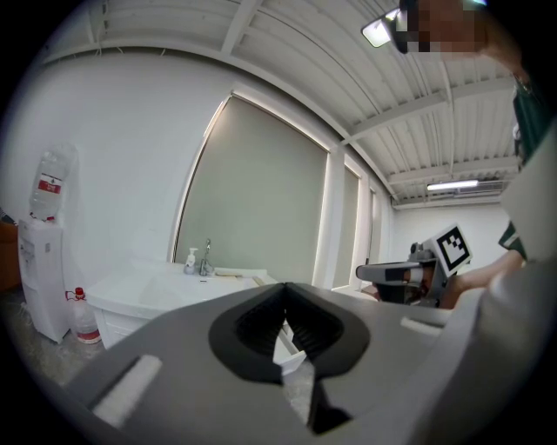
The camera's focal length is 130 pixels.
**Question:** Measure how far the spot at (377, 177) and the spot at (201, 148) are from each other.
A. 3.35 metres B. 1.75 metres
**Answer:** A.

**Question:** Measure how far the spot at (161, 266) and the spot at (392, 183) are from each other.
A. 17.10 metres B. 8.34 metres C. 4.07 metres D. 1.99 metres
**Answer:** C.

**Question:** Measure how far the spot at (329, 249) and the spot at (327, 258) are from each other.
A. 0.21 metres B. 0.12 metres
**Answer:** B.

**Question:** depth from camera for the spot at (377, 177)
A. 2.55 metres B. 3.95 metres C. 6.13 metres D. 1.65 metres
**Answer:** A.

